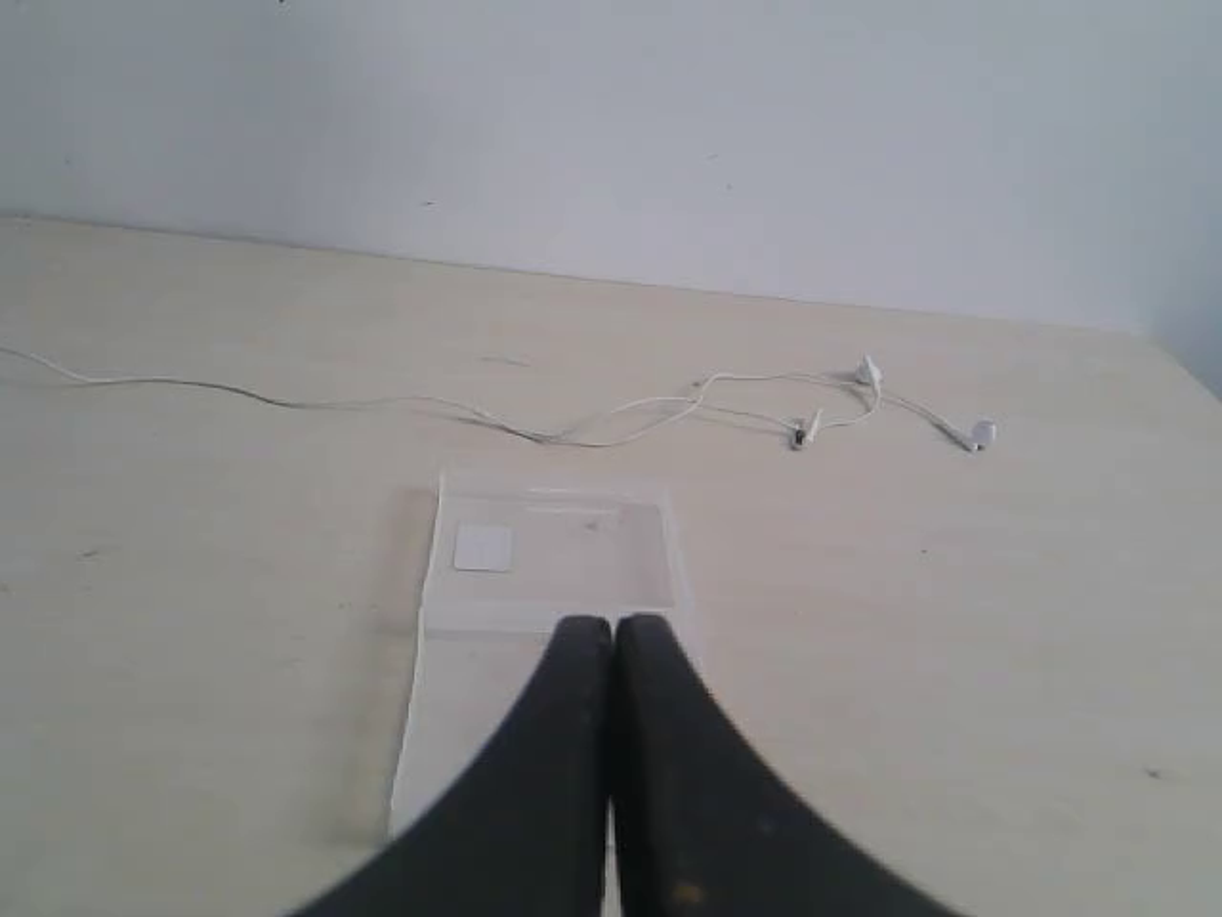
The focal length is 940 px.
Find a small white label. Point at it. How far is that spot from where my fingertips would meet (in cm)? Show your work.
Where the fingertips would meet: pixel (620, 689), depth ≈ 12.0 cm
Small white label: pixel (485, 545), depth ≈ 43.1 cm
Forward = object depth - fingertip depth = 43.1 - 12.0 = 31.1 cm
Right of the fingertips ≈ -5.8 cm
Down from the fingertips ≈ 2.2 cm
Straight-line distance = √(forward² + right² + down²) = √(31.1² + (-5.8)² + 2.2²) = 31.7 cm
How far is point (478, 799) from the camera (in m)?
0.076
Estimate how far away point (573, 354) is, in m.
0.596
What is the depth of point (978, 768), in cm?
35.9
